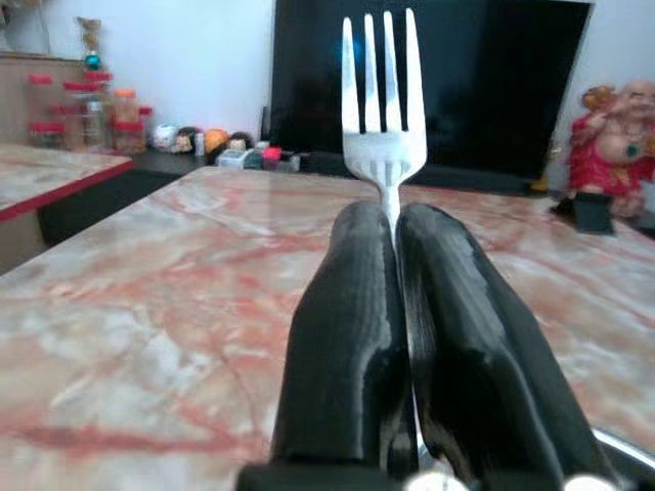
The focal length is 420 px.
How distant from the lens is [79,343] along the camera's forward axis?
1.086 ft

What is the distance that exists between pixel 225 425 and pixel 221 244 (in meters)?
0.298

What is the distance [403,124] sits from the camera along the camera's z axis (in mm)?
121

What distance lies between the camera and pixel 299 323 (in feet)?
0.224

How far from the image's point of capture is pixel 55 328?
34.5 centimetres

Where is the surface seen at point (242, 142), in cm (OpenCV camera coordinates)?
(-35.1, -40.2, 169.8)

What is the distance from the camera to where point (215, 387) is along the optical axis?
297mm

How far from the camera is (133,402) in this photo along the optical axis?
0.278 meters

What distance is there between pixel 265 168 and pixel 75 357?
1258 millimetres

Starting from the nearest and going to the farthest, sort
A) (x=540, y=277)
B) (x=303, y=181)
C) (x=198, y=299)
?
(x=198, y=299) → (x=540, y=277) → (x=303, y=181)

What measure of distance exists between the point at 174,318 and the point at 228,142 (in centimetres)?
143.9

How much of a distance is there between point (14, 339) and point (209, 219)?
318 millimetres

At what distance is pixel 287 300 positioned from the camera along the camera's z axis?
1.369 feet

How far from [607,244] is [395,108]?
69.0 cm

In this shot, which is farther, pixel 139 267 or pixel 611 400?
pixel 139 267

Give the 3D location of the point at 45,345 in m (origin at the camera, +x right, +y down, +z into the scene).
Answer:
(-0.223, 0.082, 0.326)

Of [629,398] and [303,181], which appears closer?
[629,398]

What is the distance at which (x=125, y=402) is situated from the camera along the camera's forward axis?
0.278 meters

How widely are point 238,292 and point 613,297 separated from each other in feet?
1.405

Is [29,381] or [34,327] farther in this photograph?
[34,327]

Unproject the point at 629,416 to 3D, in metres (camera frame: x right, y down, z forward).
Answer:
(0.221, 0.129, 0.303)

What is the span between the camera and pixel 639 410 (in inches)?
12.16

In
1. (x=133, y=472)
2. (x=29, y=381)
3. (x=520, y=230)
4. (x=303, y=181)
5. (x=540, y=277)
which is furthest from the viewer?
(x=303, y=181)
